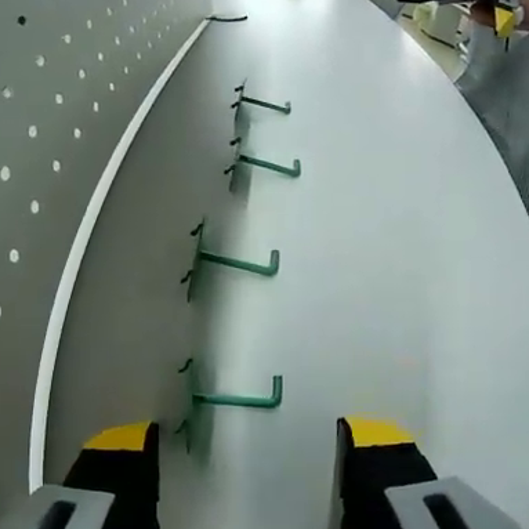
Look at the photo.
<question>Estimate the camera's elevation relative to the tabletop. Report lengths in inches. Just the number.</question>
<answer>5.3</answer>
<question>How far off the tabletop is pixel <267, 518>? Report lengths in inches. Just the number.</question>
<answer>0.0</answer>
